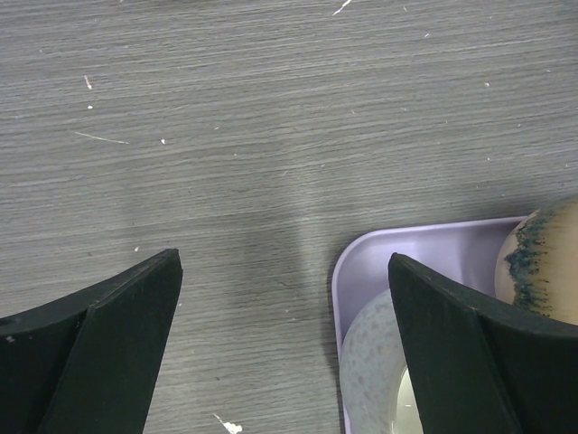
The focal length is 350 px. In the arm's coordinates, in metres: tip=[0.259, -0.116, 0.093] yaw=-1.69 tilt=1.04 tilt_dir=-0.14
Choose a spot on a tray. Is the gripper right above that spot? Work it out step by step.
Tray: pixel (461, 250)
Going straight down, the gripper lands at: (281, 263)
Error right in the picture ≈ 0.115 m
Error up in the picture ≈ 0.009 m
Picture right, in the arm's axes = (cos(yaw), sin(yaw)) = (cos(-1.69), sin(-1.69)) = (-0.119, -0.993)
Picture up, in the arm's axes = (-sin(yaw), cos(yaw)) = (0.993, -0.119)
Move = error right × picture right + error up × picture up = 0.115 × (-0.119, -0.993) + 0.009 × (0.993, -0.119) = (-0.005, -0.115) m
Goal = tip + move = (0.259, -0.116) + (-0.005, -0.115) = (0.254, -0.231) m
Length of the move = √((-0.005)² + (-0.115)²) = 0.115 m
Lined up (within 0.02 m)? 0.115 ≥ 0.02, so no
